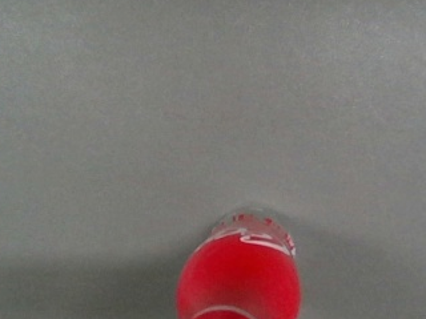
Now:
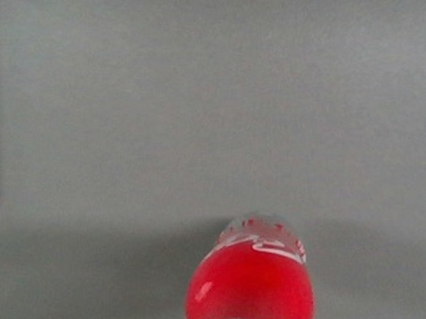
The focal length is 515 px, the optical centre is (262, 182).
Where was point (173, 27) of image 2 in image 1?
[127, 14]
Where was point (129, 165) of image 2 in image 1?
[78, 177]
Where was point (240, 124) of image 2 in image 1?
[207, 125]
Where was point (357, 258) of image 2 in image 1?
[352, 282]
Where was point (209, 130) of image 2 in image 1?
[171, 134]
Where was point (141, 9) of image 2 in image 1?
out of view
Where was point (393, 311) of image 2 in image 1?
out of view
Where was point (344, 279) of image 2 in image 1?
[337, 308]
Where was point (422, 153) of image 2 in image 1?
[424, 154]
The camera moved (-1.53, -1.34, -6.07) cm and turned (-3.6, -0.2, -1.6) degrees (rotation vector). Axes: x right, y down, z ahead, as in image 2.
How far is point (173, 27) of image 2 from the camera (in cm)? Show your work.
In image 1: (127, 14)
Lens distortion: small
With the camera's turn undone = (127, 14) rotated by (3.6, 0.2, 1.6) degrees = (131, -26)
Shift in y = -26 - 27 = -53 px
Pixels from centre = -26 - 182 = -208 px
Depth = (focal length * move down - pixels from centre * move ahead) / shift = (515 * (-1.34) - (-208) * (-6.07)) / (-53) = (-690.1 - 1262.56) / (-53) = -1952.66 / (-53) = 36.8 cm
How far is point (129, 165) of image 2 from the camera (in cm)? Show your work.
In image 1: (78, 177)
Lens distortion: small
With the camera's turn undone = (78, 177) rotated by (3.6, 0.2, 1.6) degrees = (80, 139)
Shift in x = 80 - 129 = -49 px
Pixels from centre = 80 - 262 = -182 px
Depth = (focal length * move right - pixels from centre * move ahead) / shift = (515 * (-1.53) - (-182) * (-6.07)) / (-49) = (-787.95 - 1104.74) / (-49) = -1892.69 / (-49) = 38.6 cm
